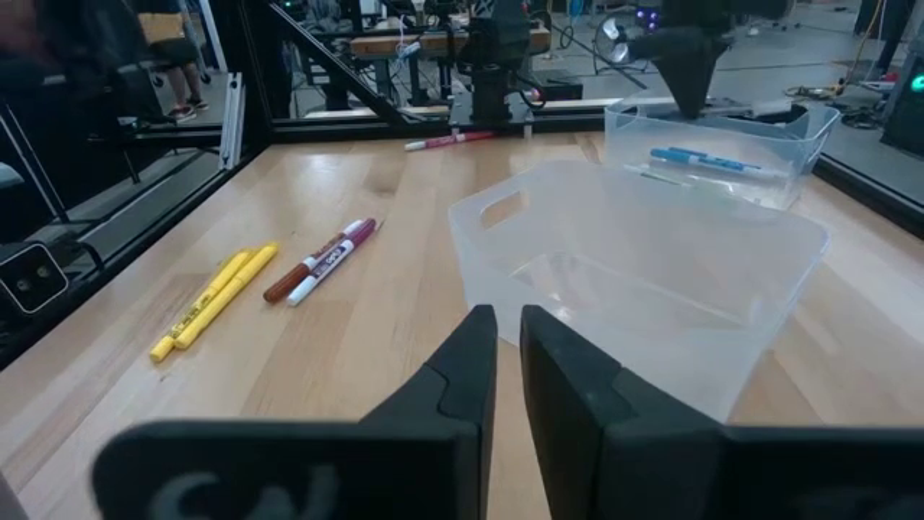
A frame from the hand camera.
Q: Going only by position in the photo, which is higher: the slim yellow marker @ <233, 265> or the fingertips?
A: the slim yellow marker @ <233, 265>
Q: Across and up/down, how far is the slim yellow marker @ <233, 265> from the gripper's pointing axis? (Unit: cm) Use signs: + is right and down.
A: [-21.0, 9.0]
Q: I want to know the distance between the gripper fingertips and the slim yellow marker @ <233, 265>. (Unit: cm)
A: 36.0
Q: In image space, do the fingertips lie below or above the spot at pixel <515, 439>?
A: above
